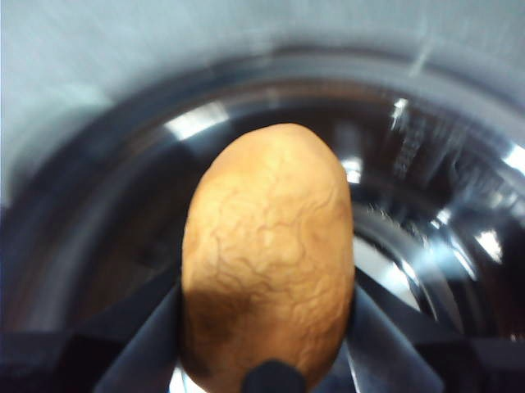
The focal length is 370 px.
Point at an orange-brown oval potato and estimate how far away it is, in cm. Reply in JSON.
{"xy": [268, 261], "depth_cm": 8.7}
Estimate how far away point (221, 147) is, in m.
0.183
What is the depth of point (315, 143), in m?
0.107
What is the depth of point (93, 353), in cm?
6.7
